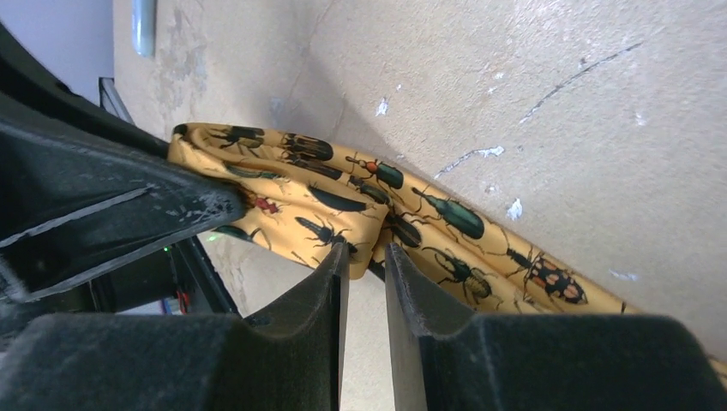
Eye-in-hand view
1. how far is it the spot at (349,264) to the spot at (431,44)
Measure in centimetres.
around 9.0cm
2. So how far away from us is the spot at (369,192) in this picture? Measure in centimetres.
around 15.3cm
3. Guess how far the spot at (431,44) is from the lens. Measure in centimetres.
around 13.8cm
